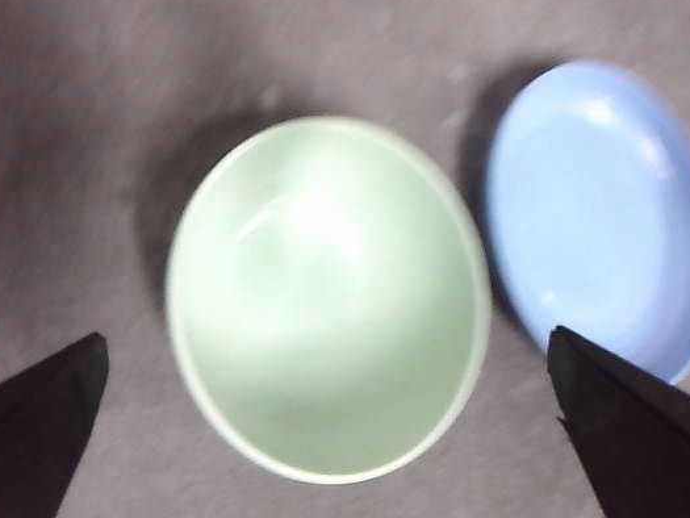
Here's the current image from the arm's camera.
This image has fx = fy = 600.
Q1. Would the tool's pointing direction hit within 30 millimetres of the whole bowl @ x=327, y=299? Return a boolean.
A1. False

Q2. the plate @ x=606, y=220 less than 700 millimetres from the end effector fingertips
Return a boolean.
A2. True

Q3. How far is the whole bowl beyond where the jaws currently end, along the gripper axis? No need to be exact.
A3. Something like 143 millimetres.

